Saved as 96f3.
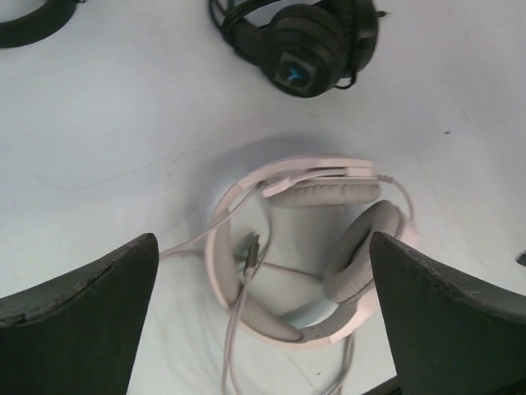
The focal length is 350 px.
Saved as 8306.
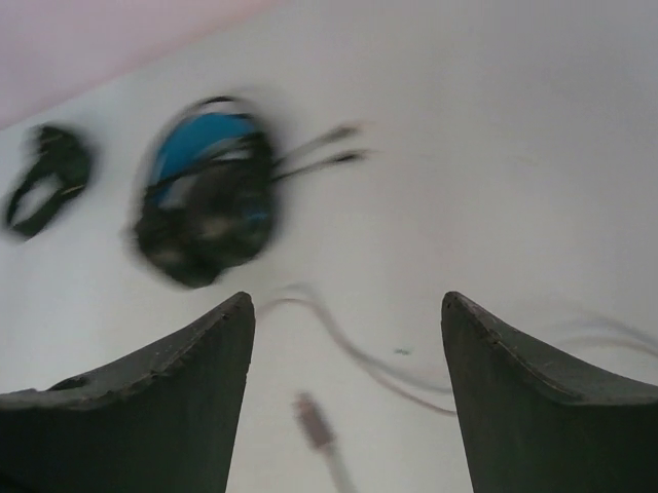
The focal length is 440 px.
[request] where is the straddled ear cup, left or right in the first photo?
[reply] right
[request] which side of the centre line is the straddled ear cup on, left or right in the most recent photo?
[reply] left
